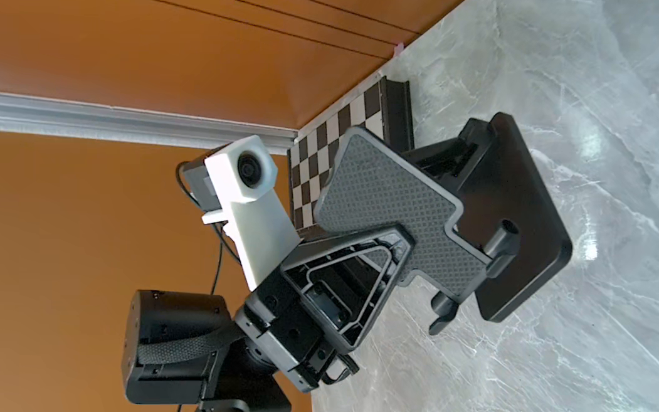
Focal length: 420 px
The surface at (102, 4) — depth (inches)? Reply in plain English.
About 19.4 inches.
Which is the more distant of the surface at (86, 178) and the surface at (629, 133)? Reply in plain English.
I think the surface at (86, 178).
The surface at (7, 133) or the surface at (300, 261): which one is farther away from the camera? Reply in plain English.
My answer is the surface at (7, 133).
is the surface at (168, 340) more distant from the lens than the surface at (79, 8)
no
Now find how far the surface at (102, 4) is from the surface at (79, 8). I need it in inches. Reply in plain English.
My estimate is 1.0 inches.
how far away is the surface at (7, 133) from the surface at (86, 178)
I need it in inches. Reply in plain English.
Around 4.7 inches.
